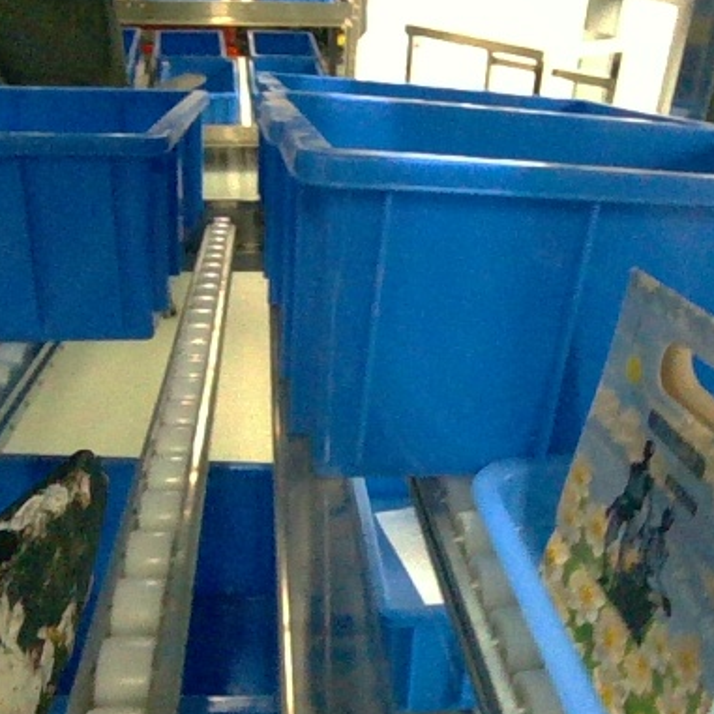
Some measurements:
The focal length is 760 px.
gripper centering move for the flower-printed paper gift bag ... Right: 10 cm and down: 15 cm
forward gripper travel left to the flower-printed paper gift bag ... 11 cm
